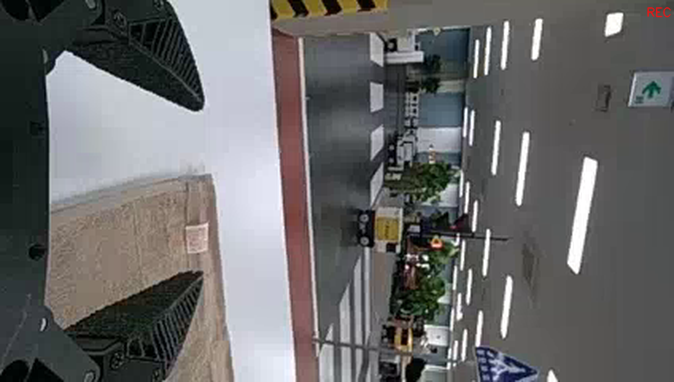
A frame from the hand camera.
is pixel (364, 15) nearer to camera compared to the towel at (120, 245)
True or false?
false
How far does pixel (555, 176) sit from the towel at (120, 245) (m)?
5.17
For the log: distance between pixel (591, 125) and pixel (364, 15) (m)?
2.93
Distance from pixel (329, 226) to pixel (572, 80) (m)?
3.35
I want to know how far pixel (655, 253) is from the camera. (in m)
2.49
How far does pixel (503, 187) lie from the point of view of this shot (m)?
7.29
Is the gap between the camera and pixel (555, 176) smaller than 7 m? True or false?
true
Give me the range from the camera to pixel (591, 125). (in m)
3.52
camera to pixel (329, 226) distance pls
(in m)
4.05
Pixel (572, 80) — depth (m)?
4.03
